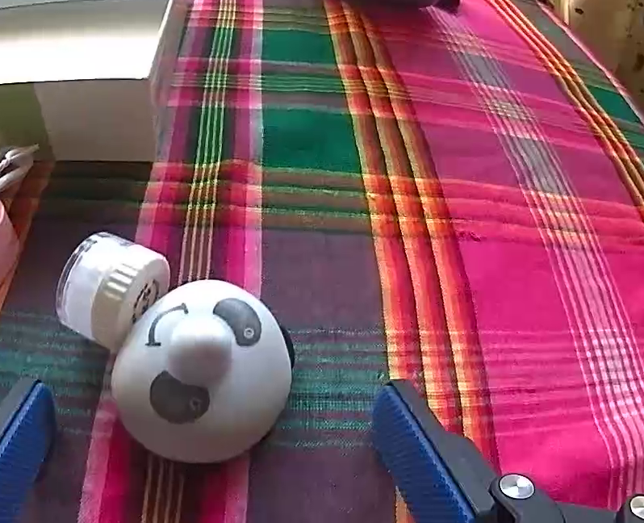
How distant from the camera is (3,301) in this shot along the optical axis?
0.403 feet

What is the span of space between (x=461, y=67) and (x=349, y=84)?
7.7 cm

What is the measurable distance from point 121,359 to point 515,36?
318 mm

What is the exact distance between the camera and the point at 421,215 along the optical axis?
0.172 m

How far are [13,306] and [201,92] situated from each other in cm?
11.9

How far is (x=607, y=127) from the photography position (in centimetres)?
24.7

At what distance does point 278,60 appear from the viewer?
0.723ft

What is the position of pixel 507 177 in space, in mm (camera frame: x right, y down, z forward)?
(78, -34, 196)

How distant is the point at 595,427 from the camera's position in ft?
0.437

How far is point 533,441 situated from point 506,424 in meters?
0.011

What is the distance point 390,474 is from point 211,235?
0.087 metres

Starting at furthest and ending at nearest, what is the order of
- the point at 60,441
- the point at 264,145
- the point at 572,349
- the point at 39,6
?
the point at 39,6 > the point at 264,145 > the point at 572,349 > the point at 60,441

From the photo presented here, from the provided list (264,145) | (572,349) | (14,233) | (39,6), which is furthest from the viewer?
(39,6)

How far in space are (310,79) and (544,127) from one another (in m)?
0.120

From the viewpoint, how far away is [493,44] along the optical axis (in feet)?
0.918

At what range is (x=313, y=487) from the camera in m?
0.111

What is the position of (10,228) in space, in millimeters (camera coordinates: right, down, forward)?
(-91, -10, 126)

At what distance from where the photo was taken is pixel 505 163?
201 millimetres

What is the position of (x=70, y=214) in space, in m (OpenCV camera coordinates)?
(-0.081, -0.016, 0.146)

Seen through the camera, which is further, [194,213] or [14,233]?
[194,213]

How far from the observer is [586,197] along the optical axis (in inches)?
7.88

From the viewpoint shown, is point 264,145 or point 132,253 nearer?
point 132,253

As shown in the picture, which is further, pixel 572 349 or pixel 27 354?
pixel 572 349
